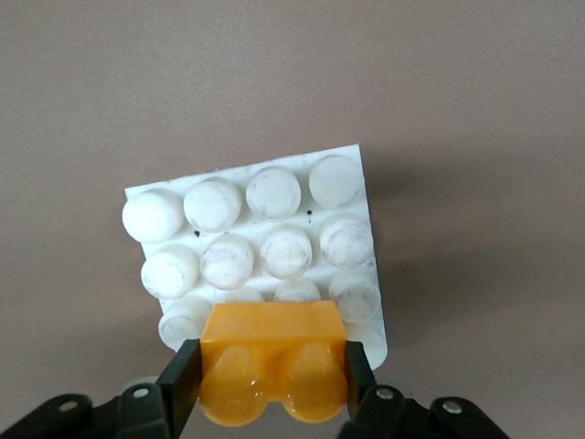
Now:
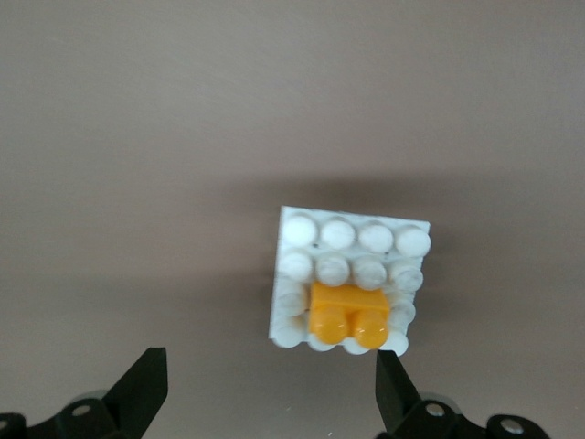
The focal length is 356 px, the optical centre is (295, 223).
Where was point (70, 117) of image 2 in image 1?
out of view
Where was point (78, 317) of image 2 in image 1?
out of view
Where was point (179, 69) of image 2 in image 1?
out of view
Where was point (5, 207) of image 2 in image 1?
out of view
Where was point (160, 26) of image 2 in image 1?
out of view
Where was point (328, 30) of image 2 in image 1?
out of view
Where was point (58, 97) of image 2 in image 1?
out of view
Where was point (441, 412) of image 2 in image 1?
on the gripper
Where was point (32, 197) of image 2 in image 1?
out of view
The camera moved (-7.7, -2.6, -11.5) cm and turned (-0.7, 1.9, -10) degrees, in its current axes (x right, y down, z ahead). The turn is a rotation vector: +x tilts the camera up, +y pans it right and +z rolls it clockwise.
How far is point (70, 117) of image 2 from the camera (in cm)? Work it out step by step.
Match in image 1: out of view, so can't triangulate
Depth by eye ≈ 28.5 cm
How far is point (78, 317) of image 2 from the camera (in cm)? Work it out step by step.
Match in image 1: out of view, so can't triangulate
Depth by eye ≈ 33.3 cm
